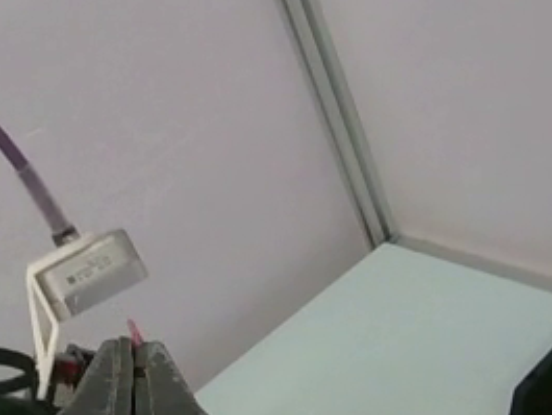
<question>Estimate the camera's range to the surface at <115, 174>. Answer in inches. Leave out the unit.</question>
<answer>32.4</answer>
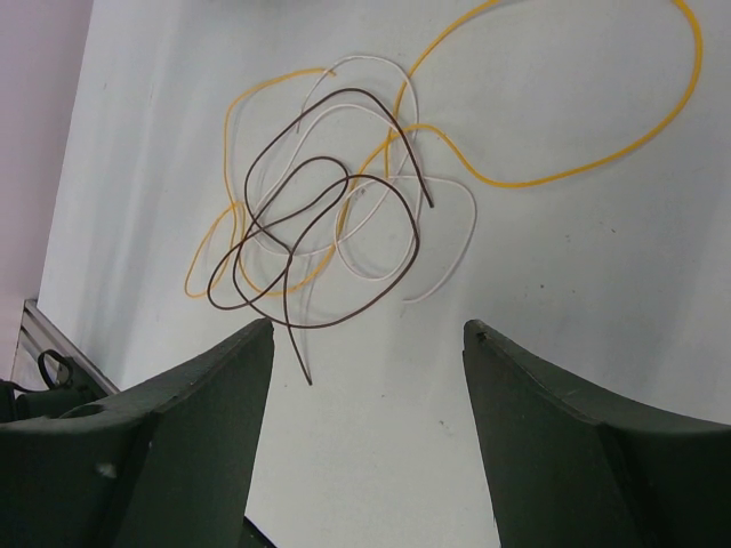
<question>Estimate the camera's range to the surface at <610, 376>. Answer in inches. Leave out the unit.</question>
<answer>7.5</answer>
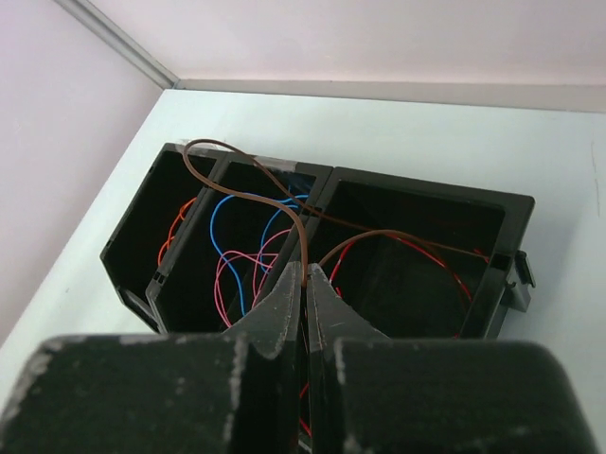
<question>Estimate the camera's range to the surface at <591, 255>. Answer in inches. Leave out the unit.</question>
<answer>8.4</answer>
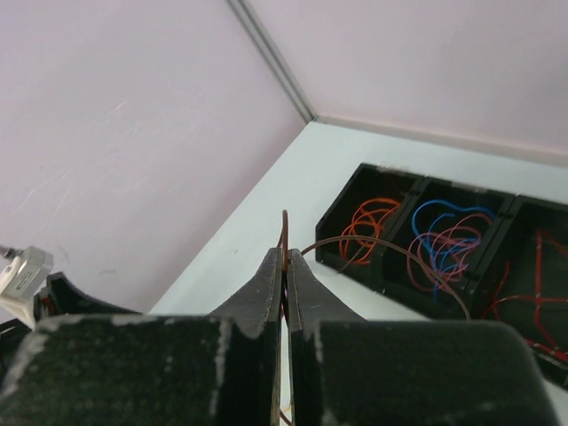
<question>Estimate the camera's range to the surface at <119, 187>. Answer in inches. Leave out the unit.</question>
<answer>27.8</answer>
